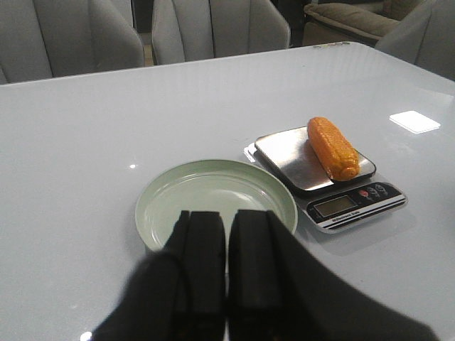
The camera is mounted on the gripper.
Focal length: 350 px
Query: how far apart the corn at (337, 155) and the scale at (335, 205)
I need it in m. Round it. Answer in a sentence.
Result: The actual distance between the corn at (337, 155) and the scale at (335, 205) is close to 0.06 metres.
Query: Is the corn's width bigger than 0.09 metres?
Result: No.
Query: depth of the corn
I need it in m. Round it. Tell me briefly.
Result: The corn lies at roughly 0.45 metres from the camera.
